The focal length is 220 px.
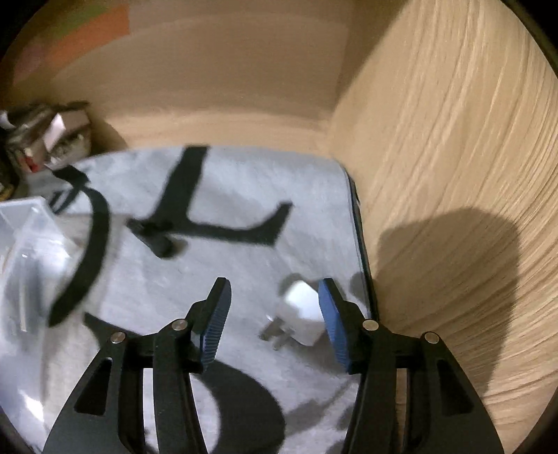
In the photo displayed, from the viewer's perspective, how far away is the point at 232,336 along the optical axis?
5.42 inches

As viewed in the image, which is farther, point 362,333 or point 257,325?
point 257,325

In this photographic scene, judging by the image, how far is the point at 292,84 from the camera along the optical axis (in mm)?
252

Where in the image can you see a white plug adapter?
(303, 314)

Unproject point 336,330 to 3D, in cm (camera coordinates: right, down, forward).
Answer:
(2.5, 3.9, 7.7)

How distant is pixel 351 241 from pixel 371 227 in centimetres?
2.3

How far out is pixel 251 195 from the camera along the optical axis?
0.728 feet

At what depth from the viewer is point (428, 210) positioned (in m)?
0.109

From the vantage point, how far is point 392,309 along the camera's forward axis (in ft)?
0.459

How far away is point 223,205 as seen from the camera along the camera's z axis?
0.697ft

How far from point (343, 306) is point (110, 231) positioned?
22.5cm

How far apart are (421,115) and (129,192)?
0.969 ft

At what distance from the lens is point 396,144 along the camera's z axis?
14.2 centimetres

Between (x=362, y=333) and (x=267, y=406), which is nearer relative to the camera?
(x=362, y=333)

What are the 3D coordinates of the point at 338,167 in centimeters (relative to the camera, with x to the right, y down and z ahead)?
(7.2, -7.0, 22.1)

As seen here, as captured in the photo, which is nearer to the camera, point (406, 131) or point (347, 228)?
point (406, 131)

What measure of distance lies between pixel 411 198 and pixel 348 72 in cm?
20.1

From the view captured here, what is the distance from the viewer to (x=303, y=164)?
23.5cm
